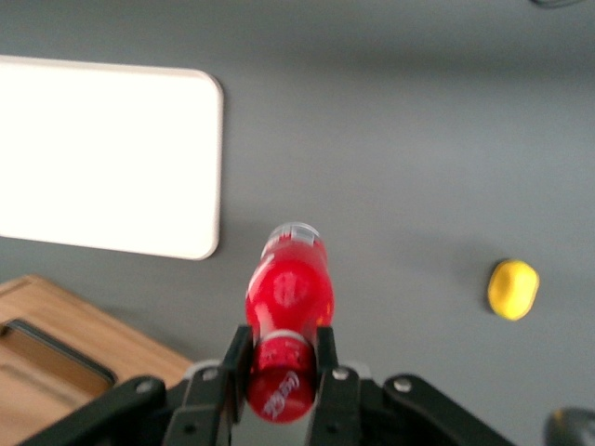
The bottle at (288, 295) appears at a camera distance of 17.0 centimetres.
The actual distance between the surface at (133, 265) and the bottle at (288, 295) is close to 46.2 centimetres.
Looking through the camera, the surface at (359, 146) is about 48.6 centimetres away.
Looking through the camera, the surface at (310, 255) is about 20.0 centimetres away.
In camera coordinates, the surface at (133, 265) has a depth of 55.4 centimetres.
The camera sees the surface at (108, 177) at a depth of 52.4 centimetres.
The distance separating the surface at (215, 234) and the surface at (518, 358) is roughly 49.2 centimetres.
